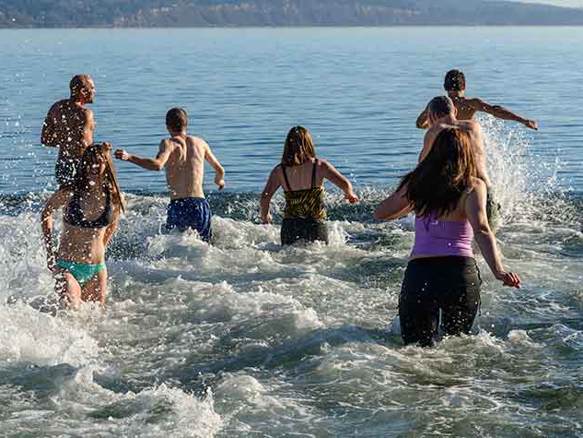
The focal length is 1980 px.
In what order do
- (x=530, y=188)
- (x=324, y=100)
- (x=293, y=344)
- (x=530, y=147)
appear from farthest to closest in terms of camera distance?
(x=324, y=100), (x=530, y=147), (x=530, y=188), (x=293, y=344)

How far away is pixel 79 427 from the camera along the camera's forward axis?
42.0 ft

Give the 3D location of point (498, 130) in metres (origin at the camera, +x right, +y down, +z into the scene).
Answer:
(5.27, -2.25, 50.31)

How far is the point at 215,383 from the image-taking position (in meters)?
14.5

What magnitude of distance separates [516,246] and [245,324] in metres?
7.58

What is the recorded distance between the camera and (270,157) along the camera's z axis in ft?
147

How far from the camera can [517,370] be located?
48.7ft

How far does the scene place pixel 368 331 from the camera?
54.8 ft

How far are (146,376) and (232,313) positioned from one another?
3.18 metres

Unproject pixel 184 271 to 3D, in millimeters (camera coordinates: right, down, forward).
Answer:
(-1172, 576, 21675)

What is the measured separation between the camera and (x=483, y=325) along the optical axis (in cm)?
1749

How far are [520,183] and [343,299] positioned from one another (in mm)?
12527

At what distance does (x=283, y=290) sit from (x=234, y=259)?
2.77 m

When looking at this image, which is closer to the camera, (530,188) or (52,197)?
(52,197)

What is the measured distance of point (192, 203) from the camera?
23316mm

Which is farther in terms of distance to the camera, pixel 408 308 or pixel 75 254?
pixel 75 254

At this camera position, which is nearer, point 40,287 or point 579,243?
point 40,287

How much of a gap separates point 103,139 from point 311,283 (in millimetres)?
29791

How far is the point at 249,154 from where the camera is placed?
45.5m

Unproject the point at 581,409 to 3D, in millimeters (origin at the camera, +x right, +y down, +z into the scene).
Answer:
(1939, 1274, 13234)

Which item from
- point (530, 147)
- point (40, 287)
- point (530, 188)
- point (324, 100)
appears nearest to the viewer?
point (40, 287)

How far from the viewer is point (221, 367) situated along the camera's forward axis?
15.3m

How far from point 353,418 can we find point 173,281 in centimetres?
758
